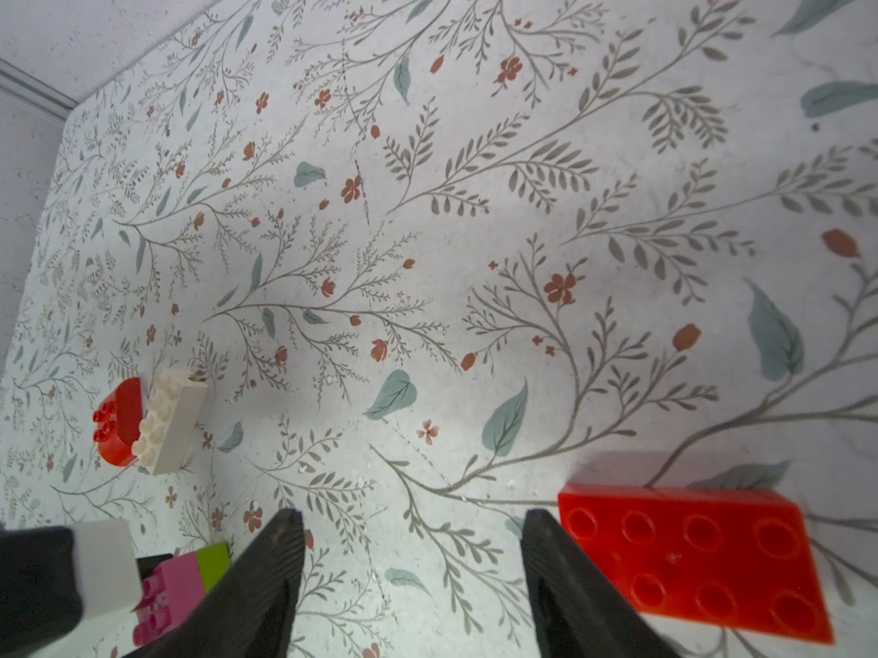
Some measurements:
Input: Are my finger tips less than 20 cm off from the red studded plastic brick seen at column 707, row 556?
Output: Yes.
